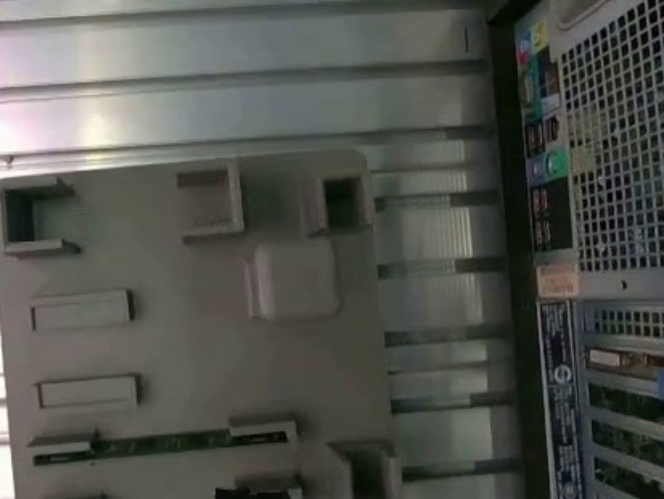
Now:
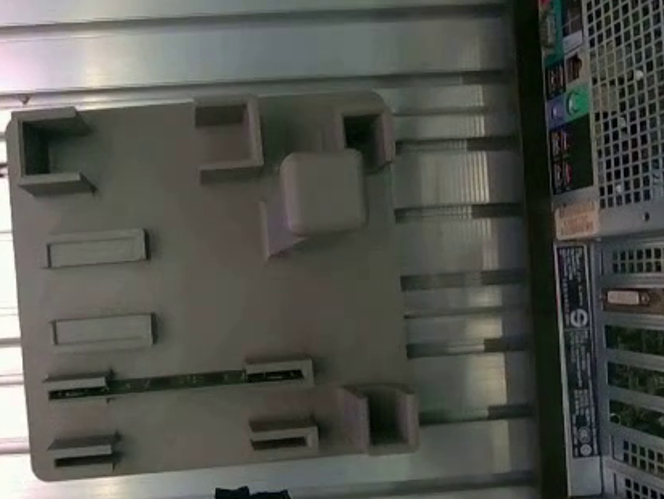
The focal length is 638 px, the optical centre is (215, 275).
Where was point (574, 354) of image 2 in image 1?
[558, 411]
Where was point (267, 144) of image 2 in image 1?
[251, 201]
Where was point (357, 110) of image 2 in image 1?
[337, 174]
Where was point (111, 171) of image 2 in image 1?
[95, 233]
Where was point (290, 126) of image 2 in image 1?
[275, 182]
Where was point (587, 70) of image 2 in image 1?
[565, 132]
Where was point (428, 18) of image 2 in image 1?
[409, 75]
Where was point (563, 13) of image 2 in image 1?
[541, 74]
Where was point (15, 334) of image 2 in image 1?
[1, 394]
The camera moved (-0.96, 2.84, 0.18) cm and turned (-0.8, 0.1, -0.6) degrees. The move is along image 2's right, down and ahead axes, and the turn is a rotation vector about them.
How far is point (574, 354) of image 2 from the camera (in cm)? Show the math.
In image 1: (558, 411)
Lens distortion: small
With the camera's turn undone = (558, 411) rotated by (0.8, -0.1, 0.6) degrees = (554, 405)
Parallax in y = 405 - 354 = 51 px
Pixels from centre = 405 - 275 = 130 px
Depth = (focal length · move down - pixels from centre · move ahead) / parallax = (638 · 2.84 - 130 · 0.18) / 51 = (1811.92 - 23.4) / 51 = 1788.52 / 51 = 35.1 cm
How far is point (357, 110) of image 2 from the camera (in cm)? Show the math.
In image 1: (337, 174)
Lens distortion: small
With the camera's turn undone = (337, 174) rotated by (0.8, -0.1, 0.6) degrees = (337, 166)
Parallax in y = 166 - 110 = 56 px
Pixels from centre = 166 - 275 = -109 px
Depth = (focal length · move down - pixels from centre · move ahead) / parallax = (638 · 2.84 - (-109) · 0.18) / 56 = (1811.92 - (-19.62)) / 56 = 1831.54 / 56 = 32.7 cm
